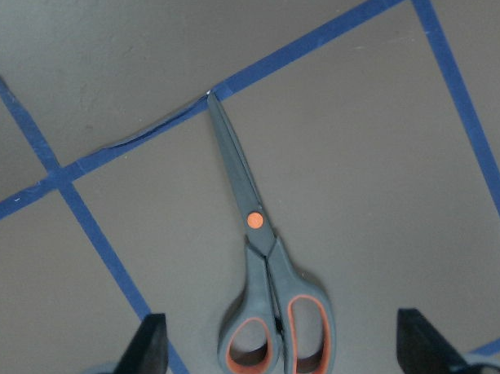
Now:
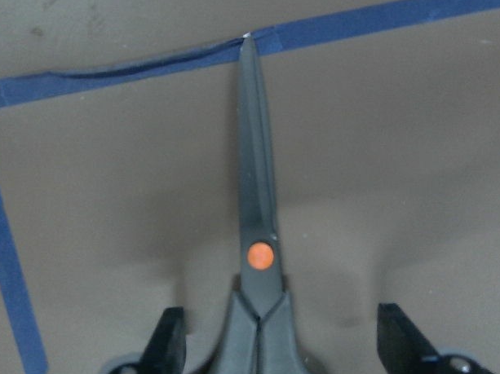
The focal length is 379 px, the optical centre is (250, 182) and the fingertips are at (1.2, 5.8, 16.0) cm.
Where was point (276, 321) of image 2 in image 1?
[275, 255]
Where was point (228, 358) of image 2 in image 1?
[253, 282]
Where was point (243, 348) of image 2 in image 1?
[260, 275]
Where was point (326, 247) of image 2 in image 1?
[295, 204]
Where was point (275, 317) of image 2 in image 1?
[274, 253]
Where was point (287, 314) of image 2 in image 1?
[281, 250]
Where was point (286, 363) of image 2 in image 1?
[288, 278]
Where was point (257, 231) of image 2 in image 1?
[249, 206]
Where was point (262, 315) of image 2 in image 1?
[266, 254]
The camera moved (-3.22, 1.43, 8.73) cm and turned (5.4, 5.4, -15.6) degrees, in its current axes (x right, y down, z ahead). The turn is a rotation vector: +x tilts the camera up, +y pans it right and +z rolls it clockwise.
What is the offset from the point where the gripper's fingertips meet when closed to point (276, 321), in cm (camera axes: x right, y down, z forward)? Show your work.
Match in image 1: (275, 255)
Lens distortion: small
Without the rotation = (275, 255) rotated by (-5.4, -5.4, 15.6) degrees = (214, 292)
Parallax in x = 214 − 276 = -62 px
Pixels from centre = 214 − 250 = -36 px
Depth = (focal length × move right − pixels from centre × move ahead) ÷ parallax = (379 × (-3.22) − (-36) × 8.73) ÷ (-62) = (-1220.38 − (-314.28)) ÷ (-62) = -906.1 ÷ (-62) = 14.6 cm
Right of the camera = (x − centre x) × depth ÷ focal length = (276 − 250) × 14.6 ÷ 379 = 1.0 cm
Down from the camera = (y − centre y) × depth ÷ focal length = (321 − 182) × 14.6 ÷ 379 = 5.4 cm
From the fingertips = (right, down, depth) − fingertips = (1.0, 5.4, 14.6) − (1.2, 5.8, 16.0) = (-0.2, -0.4, -1.4) cm
Between the fingers? yes
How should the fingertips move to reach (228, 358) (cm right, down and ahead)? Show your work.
Match in image 1: (253, 282)
Lens distortion: small
Without the rotation = (253, 282) rotated by (-5.4, -5.4, 15.6) degrees = (184, 314)
Parallax in x = 184 − 228 = -44 px
Pixels from centre = 184 − 250 = -66 px
Depth = (focal length × move right − pixels from centre × move ahead) ÷ parallax = (379 × (-3.22) − (-66) × 8.73) ÷ (-44) = (-1220.38 − (-576.18)) ÷ (-44) = -644.2 ÷ (-44) = 14.6 cm
Right of the camera = (x − centre x) × depth ÷ focal length = (228 − 250) × 14.6 ÷ 379 = -0.8 cm
Down from the camera = (y − centre y) × depth ÷ focal length = (358 − 182) × 14.6 ÷ 379 = 6.8 cm
From the fingertips = (right, down, depth) − fingertips = (-0.8, 6.8, 14.6) − (1.2, 5.8, 16.0) = (-2.0, 1.0, -1.4) cm
Between the fingers? maybe
